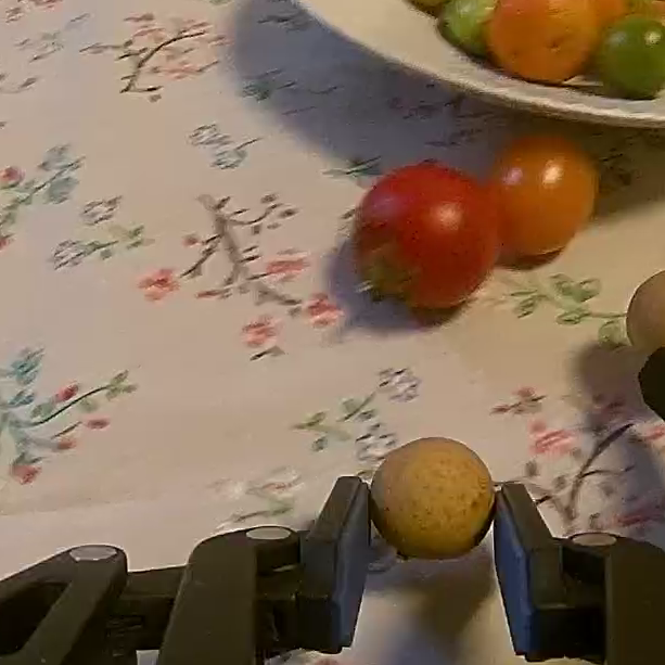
<question>If the photo were rotated 180 degrees, which side would the orange tomato seen at 540,26 end up on, right or left?</question>
<answer>left</answer>
<question>With the least rotation, the arm should get the orange tomato seen at 540,26 off the edge of the image. Should the camera yaw right or left?</question>
<answer>left</answer>
